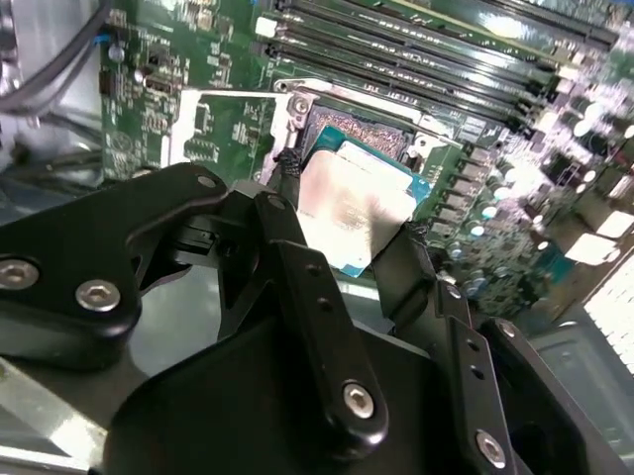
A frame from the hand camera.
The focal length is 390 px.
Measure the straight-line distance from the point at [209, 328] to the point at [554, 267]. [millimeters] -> 226 millimeters
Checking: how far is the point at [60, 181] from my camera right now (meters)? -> 0.266 meters
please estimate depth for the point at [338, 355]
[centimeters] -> 6.7 centimeters
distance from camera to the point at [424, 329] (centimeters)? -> 10.7 centimeters
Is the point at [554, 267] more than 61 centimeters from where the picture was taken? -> no
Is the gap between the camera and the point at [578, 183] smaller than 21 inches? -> yes
